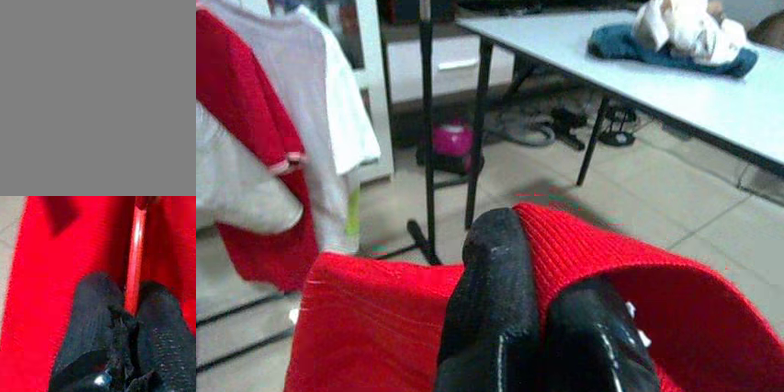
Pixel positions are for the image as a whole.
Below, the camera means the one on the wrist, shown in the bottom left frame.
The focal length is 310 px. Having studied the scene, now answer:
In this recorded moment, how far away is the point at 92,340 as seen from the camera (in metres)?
0.063

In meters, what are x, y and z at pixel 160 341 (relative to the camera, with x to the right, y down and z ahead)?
(0.013, 0.010, 0.065)

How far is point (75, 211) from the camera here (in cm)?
11.2

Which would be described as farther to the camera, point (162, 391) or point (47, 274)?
point (47, 274)

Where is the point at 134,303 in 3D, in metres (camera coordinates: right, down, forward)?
(0.009, 0.002, 0.080)

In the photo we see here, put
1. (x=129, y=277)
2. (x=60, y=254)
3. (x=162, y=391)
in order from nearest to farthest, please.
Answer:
(x=162, y=391), (x=129, y=277), (x=60, y=254)

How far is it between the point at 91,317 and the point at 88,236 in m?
0.046

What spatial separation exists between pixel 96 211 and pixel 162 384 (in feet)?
0.223

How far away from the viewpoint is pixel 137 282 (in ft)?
0.275

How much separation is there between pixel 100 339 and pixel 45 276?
5.6cm

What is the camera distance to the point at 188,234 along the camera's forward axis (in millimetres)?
114

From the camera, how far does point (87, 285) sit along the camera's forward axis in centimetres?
8.9

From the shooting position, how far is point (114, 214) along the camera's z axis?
105 millimetres

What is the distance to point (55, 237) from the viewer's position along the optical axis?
0.376ft

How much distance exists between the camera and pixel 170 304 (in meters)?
0.077

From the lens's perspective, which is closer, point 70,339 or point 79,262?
point 70,339
